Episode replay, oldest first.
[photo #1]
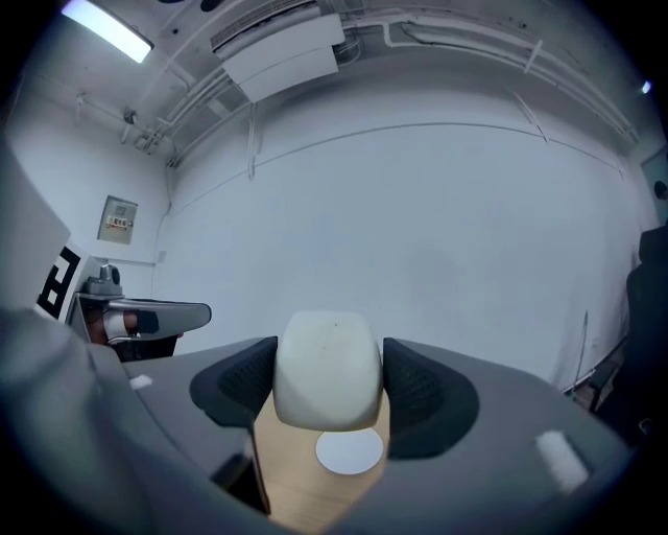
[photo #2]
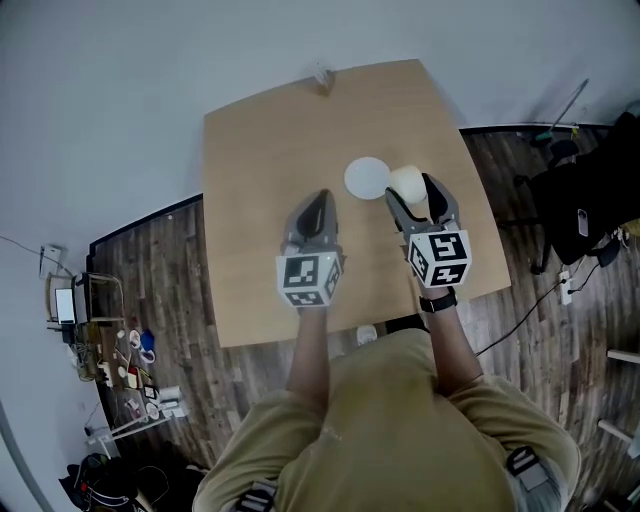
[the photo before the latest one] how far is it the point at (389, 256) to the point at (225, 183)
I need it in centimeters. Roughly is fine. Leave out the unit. 149
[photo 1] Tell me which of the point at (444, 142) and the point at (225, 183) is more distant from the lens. point at (225, 183)
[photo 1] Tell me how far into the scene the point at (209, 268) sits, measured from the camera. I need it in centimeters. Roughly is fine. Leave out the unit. 111
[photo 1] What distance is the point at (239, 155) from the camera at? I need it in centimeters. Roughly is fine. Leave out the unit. 117
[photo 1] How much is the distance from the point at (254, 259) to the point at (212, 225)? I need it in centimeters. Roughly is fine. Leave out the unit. 64
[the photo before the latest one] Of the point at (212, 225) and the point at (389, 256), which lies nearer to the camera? point at (389, 256)
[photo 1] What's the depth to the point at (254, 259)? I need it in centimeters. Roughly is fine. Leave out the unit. 97
